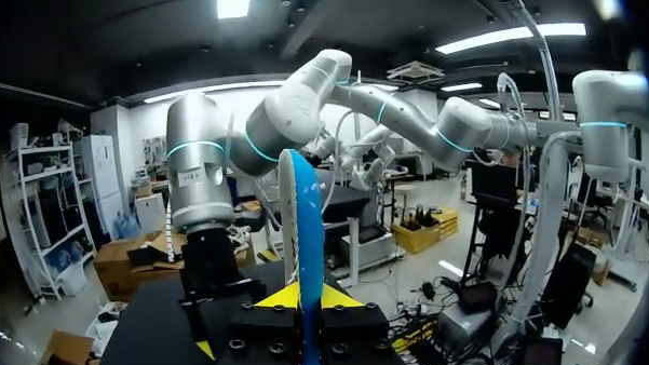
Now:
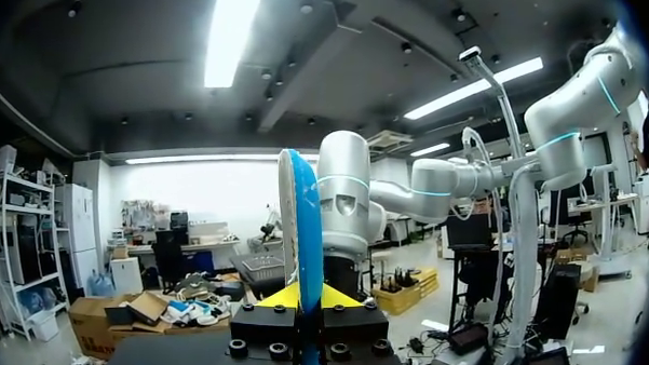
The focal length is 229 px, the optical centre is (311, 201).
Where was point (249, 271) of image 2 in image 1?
[269, 202]
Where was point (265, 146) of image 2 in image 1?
[289, 71]
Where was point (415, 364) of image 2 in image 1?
[423, 311]
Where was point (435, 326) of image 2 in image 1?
[451, 269]
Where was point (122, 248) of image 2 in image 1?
[146, 186]
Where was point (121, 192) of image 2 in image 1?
[142, 131]
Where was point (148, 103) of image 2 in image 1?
[161, 42]
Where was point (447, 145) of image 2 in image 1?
[480, 85]
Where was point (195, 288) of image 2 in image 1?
hidden
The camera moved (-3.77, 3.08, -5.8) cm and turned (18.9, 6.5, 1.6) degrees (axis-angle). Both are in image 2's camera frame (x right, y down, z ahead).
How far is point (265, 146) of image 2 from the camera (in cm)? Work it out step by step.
In image 1: (289, 71)
Lens distortion: too large to triangulate
Depth by eye: about 482.9 cm
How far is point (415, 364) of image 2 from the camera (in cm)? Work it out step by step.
In image 1: (423, 311)
Lens distortion: too large to triangulate
Depth by eye: about 114.2 cm
